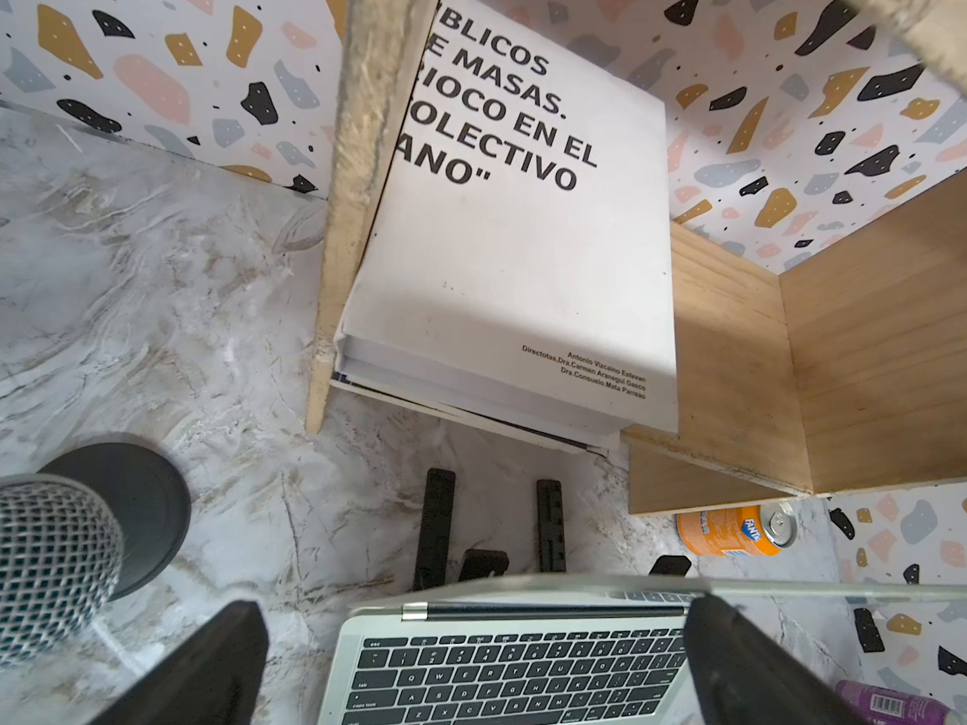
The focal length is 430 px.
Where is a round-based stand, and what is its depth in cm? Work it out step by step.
Pixel: (128, 475)
Edges: (94, 444), (163, 567)
Size in the image = sqrt((163 - 94)^2 + (567 - 444)^2) = 141 px
Physical size: about 10.7 cm
Depth = focal length * physical size / size in the image = 430 * 10.7 / 141 = 32.6 cm
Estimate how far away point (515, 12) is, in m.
0.34
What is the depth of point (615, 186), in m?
0.23
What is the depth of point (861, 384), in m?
0.32
